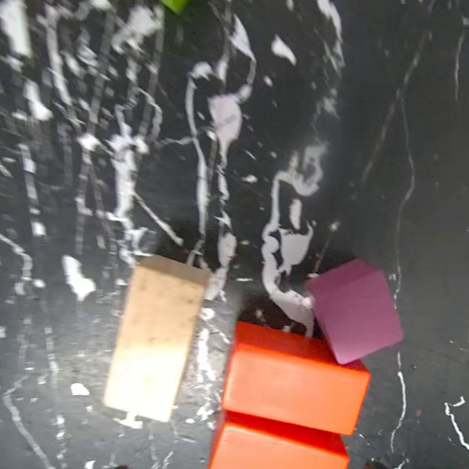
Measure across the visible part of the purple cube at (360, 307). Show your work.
Real size: about 3.0 cm
Edges: (319, 325), (391, 295)
Size in the image = sqrt((391 - 319)^2 + (325 - 295)^2) = 78 px
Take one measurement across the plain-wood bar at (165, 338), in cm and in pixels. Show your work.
Real size: about 2.9 cm
Edges: (119, 325), (191, 346)
Size in the image = sqrt((191 - 119)^2 + (346 - 325)^2) = 75 px
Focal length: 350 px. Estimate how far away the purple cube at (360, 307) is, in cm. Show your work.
Depth = focal length * real size / size in the image = 350 * 3.0 / 78 = 13.5 cm
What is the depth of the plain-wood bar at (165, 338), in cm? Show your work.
Depth = focal length * real size / size in the image = 350 * 2.9 / 75 = 13.5 cm
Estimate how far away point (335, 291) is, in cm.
13.6
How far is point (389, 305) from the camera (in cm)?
13.8
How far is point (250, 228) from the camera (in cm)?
16.0
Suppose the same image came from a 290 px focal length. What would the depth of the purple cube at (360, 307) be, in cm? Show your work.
Depth = focal length * real size / size in the image = 290 * 3.0 / 78 = 11.2 cm
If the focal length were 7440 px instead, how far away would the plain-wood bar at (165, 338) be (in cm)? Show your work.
Depth = focal length * real size / size in the image = 7440 * 2.9 / 75 = 287.7 cm
